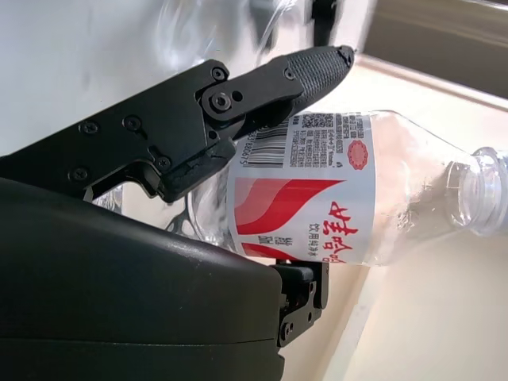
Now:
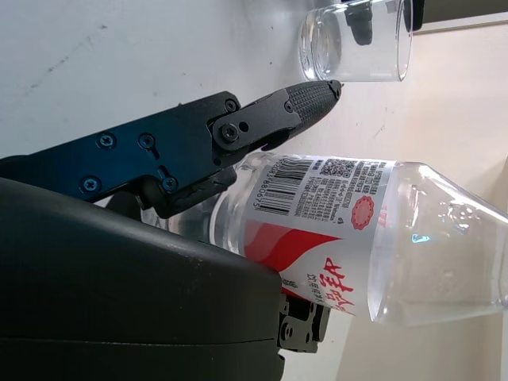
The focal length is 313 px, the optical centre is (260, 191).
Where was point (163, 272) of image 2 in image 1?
on the gripper
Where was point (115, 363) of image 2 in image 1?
on the gripper
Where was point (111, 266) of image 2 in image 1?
on the gripper
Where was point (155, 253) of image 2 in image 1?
on the gripper
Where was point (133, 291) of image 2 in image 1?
on the gripper
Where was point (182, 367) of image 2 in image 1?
on the gripper
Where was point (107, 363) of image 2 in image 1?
on the gripper
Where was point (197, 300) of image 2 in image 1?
on the gripper
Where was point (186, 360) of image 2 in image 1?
on the gripper
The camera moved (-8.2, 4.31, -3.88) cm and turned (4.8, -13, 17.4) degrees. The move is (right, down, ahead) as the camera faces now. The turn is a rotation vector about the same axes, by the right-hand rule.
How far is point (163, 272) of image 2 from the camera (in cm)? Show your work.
Match in image 1: it moves with the camera, so can't triangulate
Depth ≈ 5.9 cm
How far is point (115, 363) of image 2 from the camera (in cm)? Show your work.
Match in image 1: it moves with the camera, so can't triangulate
Depth ≈ 5.3 cm
